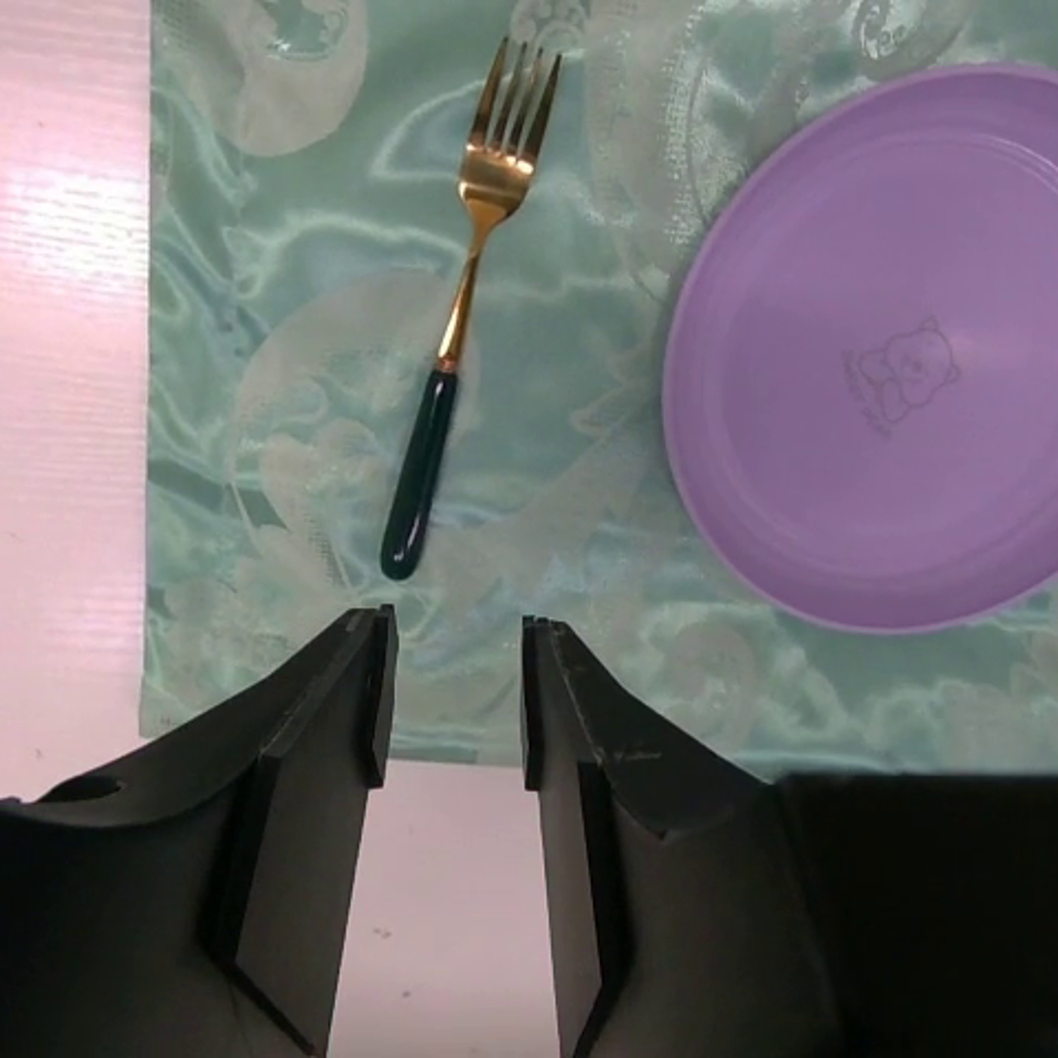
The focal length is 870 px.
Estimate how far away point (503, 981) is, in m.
0.419
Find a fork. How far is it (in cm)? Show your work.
Location: (494, 175)
Endpoints: (389, 575), (529, 49)
Span in pixels = √((529 - 389)² + (575 - 49)²) = 544 px
Real span ≈ 19.0 cm
Distance = focal length · real span / span in pixels = 870 · 19.0 / 544 = 30.4 cm
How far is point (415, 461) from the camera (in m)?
0.322
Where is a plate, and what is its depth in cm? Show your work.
Location: (931, 364)
Endpoints: (927, 73), (927, 627)
Span in pixels = 627 - 73 = 554 px
Real span ≈ 20.0 cm
Distance = focal length · real span / span in pixels = 870 · 20.0 / 554 = 31.4 cm
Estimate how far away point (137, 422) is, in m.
0.317
